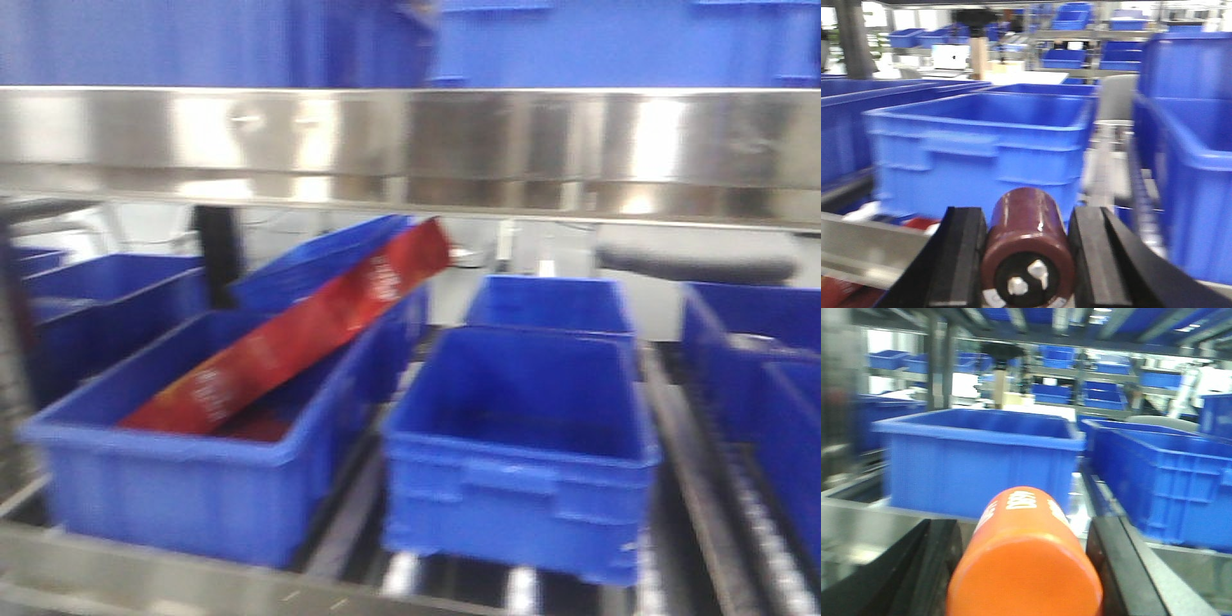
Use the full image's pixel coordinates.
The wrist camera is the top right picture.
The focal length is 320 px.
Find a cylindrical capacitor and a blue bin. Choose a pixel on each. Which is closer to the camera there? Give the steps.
Cylindrical capacitor: at (1029, 225), depth ≈ 10.3 cm
Blue bin: at (981, 138), depth ≈ 42.7 cm
Compare the depths: 10.3 < 42.7
Answer: cylindrical capacitor
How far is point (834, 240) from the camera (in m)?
0.472
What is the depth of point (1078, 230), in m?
0.099
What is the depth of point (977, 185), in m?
0.441
